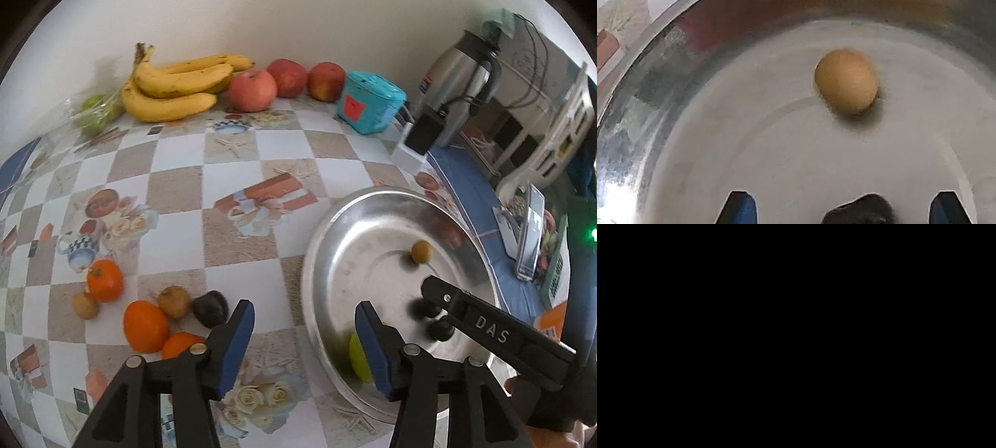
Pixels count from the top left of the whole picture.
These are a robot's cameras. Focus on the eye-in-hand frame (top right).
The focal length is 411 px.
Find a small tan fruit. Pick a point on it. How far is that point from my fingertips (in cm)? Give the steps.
Where the fingertips would meet: pixel (842, 209), depth ≈ 12.9 cm
Small tan fruit: pixel (848, 82), depth ≈ 16.1 cm
Forward = object depth - fingertip depth = 16.1 - 12.9 = 3.2 cm
Right of the fingertips ≈ 0.2 cm
Down from the fingertips ≈ -4.2 cm
Straight-line distance = √(forward² + right² + down²) = √(3.2² + 0.2² + (-4.2)²) = 5.3 cm
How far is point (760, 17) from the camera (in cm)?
18.6
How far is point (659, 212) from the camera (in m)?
0.176
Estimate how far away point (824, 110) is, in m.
0.177
